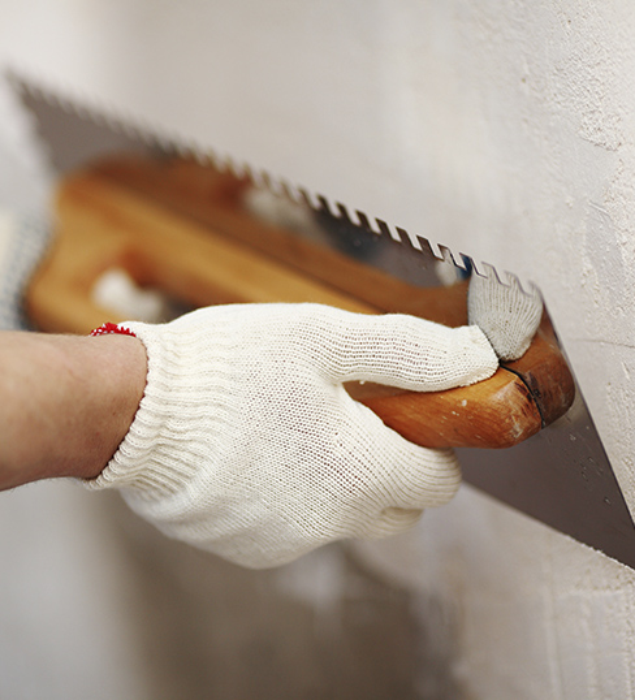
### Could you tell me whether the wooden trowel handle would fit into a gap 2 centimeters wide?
No.

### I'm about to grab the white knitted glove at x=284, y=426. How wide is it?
9.6 centimeters.

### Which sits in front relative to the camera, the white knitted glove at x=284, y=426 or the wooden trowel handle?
The white knitted glove.

